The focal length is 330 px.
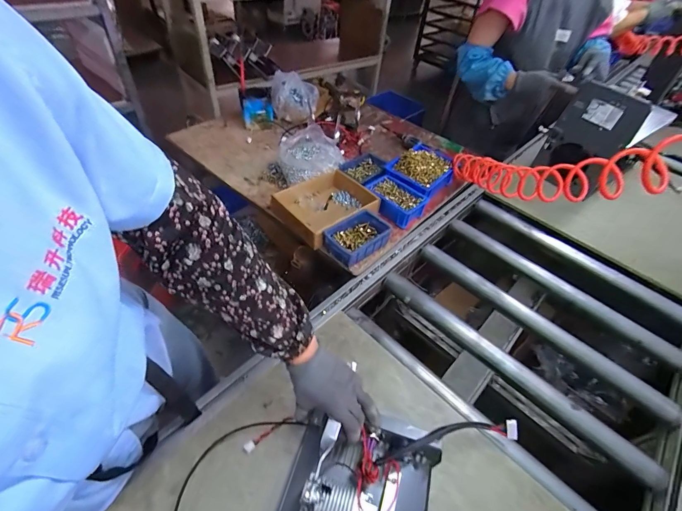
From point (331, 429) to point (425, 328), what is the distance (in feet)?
2.064

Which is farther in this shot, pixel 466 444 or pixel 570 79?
pixel 570 79

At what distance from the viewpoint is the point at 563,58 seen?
117.8 cm

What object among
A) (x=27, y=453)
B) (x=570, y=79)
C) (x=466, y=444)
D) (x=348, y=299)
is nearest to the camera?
(x=27, y=453)

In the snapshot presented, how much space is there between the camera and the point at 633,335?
75.8 centimetres

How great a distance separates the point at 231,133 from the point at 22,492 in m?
1.065

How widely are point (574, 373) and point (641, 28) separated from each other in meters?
1.446

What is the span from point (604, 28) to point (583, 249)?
31.14 inches

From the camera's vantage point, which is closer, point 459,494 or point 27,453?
point 27,453

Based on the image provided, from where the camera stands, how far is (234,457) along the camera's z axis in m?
0.505

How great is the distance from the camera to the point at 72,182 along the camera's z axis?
202 millimetres

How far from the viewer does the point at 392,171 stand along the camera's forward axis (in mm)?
928

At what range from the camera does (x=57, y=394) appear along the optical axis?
0.186 m

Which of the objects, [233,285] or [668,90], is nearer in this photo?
[233,285]

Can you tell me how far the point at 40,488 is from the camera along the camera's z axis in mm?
191

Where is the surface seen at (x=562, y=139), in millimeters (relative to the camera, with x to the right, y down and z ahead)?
(674, -354, 1016)

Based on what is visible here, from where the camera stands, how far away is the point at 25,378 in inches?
6.73

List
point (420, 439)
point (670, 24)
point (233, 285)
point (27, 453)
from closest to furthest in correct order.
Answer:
point (27, 453) < point (233, 285) < point (420, 439) < point (670, 24)

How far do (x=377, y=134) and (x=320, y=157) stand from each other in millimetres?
413

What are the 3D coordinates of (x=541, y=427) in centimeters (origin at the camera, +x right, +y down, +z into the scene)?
(51.9, 44.5, 86.4)

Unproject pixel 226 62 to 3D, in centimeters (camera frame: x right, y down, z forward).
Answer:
(-71.2, -119.7, 206.9)

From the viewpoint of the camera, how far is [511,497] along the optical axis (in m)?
0.508

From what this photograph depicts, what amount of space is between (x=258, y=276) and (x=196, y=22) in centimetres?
209.4
